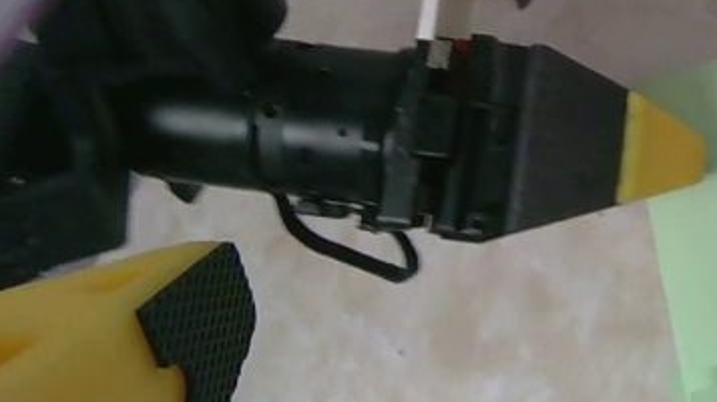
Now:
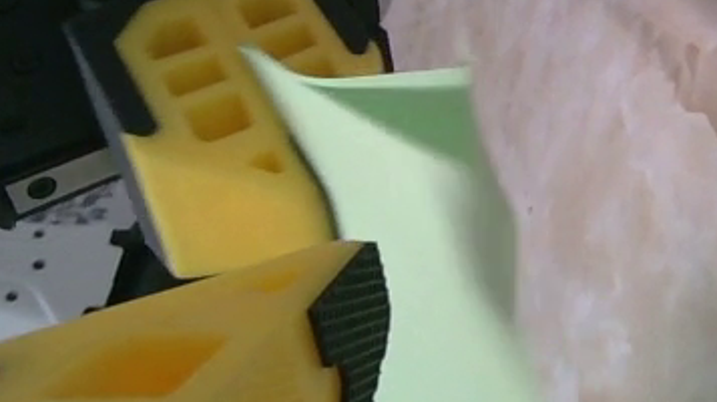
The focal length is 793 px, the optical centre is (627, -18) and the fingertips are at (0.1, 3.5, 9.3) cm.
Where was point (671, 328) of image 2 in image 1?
[589, 351]
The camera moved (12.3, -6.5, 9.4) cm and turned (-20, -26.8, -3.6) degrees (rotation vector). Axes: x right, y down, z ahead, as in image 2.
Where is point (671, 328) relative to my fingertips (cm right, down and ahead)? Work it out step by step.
Same point in image 1: (589, 351)
Lens distortion: small
With the camera's turn undone = (589, 351) rotated by (20, 26.8, 3.6) degrees = (954, 72)
Shift in x = 954 - 671 = 283 px
Pixels from centre = 954 - 627 = 327 px
Depth = (focal length · move right - pixels from centre · move ahead) / shift = (793 · 12.3 - 327 · 9.4) / 283 = (9753.9 - 3073.8) / 283 = 6680.1 / 283 = 23.6 cm
Right of the camera = (x - centre x) · depth / focal length = (671 - 627) · 23.6 / 793 = 1.3 cm
Down from the camera = (y - centre y) · depth / focal length = (328 - (-18)) · 23.6 / 793 = 10.3 cm
From the fingertips = (right, down, depth) - fingertips = (1.3, 10.3, 23.6) - (0.1, 3.5, 9.3) = (1.2, 6.8, 14.3) cm
Between the fingers? no
